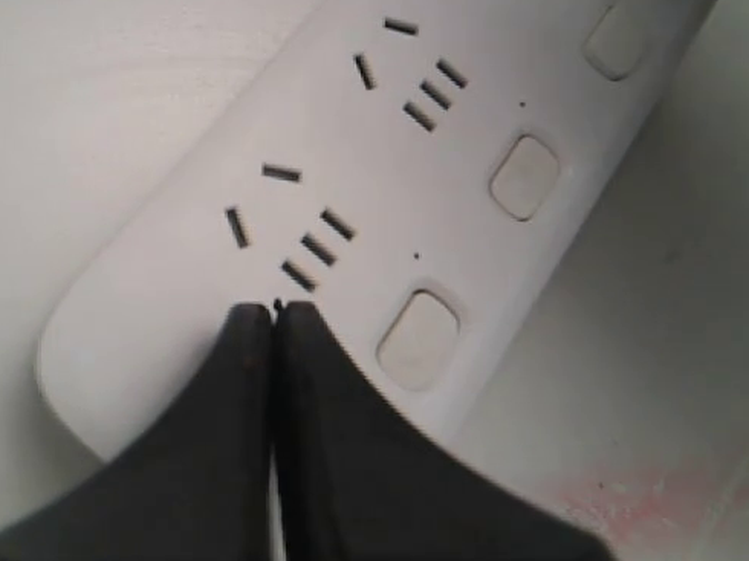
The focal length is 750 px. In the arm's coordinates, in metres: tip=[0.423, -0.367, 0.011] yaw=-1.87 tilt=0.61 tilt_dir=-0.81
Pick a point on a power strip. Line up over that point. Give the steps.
Power strip: at (158, 334)
Where the gripper would land: (211, 374)
Gap right in the image ≈ -0.016 m
Gap up in the image ≈ 0.009 m
Image right, in the arm's axes = (cos(yaw), sin(yaw)) = (cos(-1.87), sin(-1.87)) = (-0.295, -0.956)
Image up, in the arm's axes = (-sin(yaw), cos(yaw)) = (0.956, -0.295)
Move = gap right × image right + gap up × image up = -0.016 × (-0.295, -0.956) + 0.009 × (0.956, -0.295) = (0.013, 0.013) m
New position = tip + move = (0.423, -0.367) + (0.013, 0.013) = (0.436, -0.354) m
Length of the move = √(0.013² + 0.013²) = 0.018 m
Lined up before the move (within 0.02 m)? 0.018 < 0.02, so yes
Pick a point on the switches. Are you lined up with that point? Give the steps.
Switches: at (415, 340)
Where the gripper would land: (211, 374)
Gap right in the image ≈ 0.033 m
Gap up in the image ≈ 0.008 m
Image right, in the arm's axes = (cos(yaw), sin(yaw)) = (cos(-1.87), sin(-1.87)) = (-0.295, -0.956)
Image up, in the arm's axes = (-sin(yaw), cos(yaw)) = (0.956, -0.295)
Move = gap right × image right + gap up × image up = 0.033 × (-0.295, -0.956) + 0.008 × (0.956, -0.295) = (-0.002, -0.034) m
New position = tip + move = (0.423, -0.367) + (-0.002, -0.034) = (0.421, -0.401) m
Length of the move = √((-0.002)² + (-0.034)²) = 0.034 m
Lined up (within 0.02 m)? 0.034 ≥ 0.02, so no
